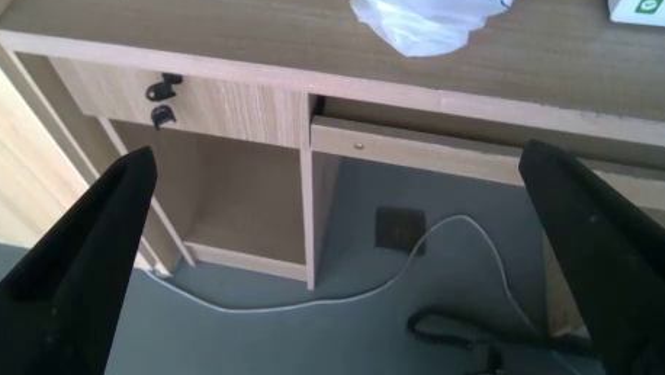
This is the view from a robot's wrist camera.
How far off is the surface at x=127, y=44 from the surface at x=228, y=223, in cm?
From the surface at x=228, y=223 to the surface at x=127, y=44 it is 61.2 cm.
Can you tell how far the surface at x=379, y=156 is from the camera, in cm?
Relative to the camera, the surface at x=379, y=156 sits at a depth of 57.0 cm.
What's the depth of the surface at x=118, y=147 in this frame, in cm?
From the viewpoint of this photo, the surface at x=118, y=147 is 68.1 cm away.
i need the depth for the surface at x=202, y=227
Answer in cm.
The range from the camera to the surface at x=202, y=227 is 100.8 cm.
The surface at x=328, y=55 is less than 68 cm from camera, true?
yes
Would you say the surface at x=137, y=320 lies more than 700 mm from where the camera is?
yes
